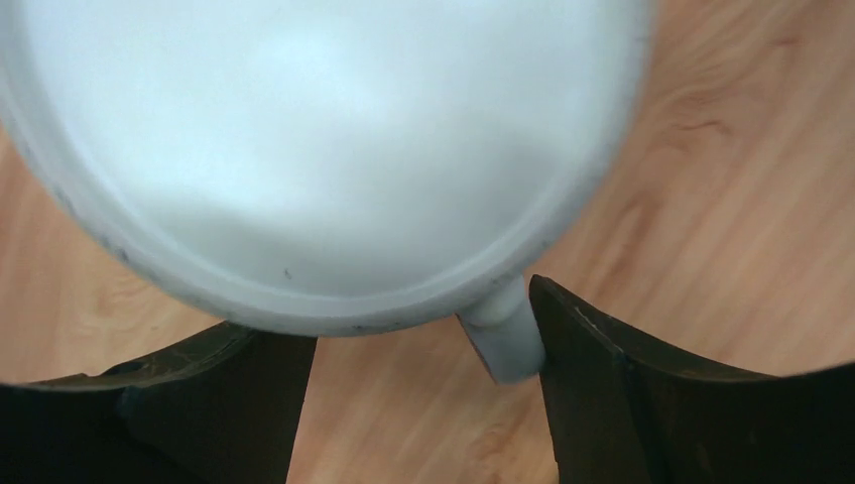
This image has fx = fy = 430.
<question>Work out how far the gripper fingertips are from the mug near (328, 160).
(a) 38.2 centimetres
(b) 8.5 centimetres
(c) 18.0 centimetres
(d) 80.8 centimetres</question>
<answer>b</answer>
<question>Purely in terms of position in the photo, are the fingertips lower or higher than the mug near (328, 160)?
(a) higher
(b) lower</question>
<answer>b</answer>
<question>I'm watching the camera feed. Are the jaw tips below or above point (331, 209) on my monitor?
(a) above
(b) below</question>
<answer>b</answer>
